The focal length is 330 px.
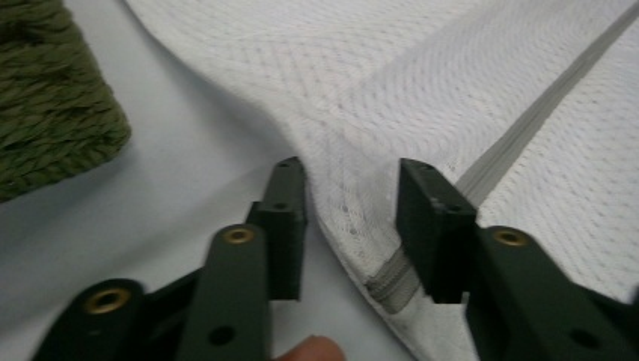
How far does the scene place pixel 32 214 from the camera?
0.303 feet

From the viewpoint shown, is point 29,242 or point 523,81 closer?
point 29,242

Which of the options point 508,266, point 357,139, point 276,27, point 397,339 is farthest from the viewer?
point 276,27

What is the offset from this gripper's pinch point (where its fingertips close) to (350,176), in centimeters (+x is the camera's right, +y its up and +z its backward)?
(0.0, 0.3, 0.4)

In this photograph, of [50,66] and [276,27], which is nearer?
[50,66]

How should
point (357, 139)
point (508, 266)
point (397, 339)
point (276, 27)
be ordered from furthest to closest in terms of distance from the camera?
point (276, 27)
point (357, 139)
point (397, 339)
point (508, 266)

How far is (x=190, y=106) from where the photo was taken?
122mm

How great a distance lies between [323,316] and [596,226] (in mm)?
124

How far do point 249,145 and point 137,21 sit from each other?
0.08 m

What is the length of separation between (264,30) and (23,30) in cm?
10.1

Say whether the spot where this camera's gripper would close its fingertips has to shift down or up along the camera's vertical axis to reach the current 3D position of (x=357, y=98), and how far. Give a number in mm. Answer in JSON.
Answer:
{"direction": "up", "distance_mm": 36}

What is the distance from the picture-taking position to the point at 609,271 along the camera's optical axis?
0.394 feet

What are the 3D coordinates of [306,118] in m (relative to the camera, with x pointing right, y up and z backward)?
(-0.005, 0.022, -0.115)

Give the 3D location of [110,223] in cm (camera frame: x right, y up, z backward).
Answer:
(-6.2, -1.3, -9.6)

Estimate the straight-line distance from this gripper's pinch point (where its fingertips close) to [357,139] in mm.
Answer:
19

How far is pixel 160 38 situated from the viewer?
135 millimetres

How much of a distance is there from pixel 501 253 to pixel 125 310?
7.0 cm

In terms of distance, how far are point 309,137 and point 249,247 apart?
53mm

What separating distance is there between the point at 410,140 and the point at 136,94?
4.15 inches

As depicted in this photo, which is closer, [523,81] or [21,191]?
[21,191]

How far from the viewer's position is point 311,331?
0.09m

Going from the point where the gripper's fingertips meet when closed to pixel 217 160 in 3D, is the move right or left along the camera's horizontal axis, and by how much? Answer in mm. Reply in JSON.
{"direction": "left", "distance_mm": 45}

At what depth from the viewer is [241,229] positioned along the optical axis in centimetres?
7.1

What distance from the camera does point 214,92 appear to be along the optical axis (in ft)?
0.39

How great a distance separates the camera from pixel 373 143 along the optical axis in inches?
4.72

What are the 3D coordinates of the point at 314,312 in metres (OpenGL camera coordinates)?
(-0.002, -0.039, -0.097)

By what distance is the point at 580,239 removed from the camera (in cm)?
12.8
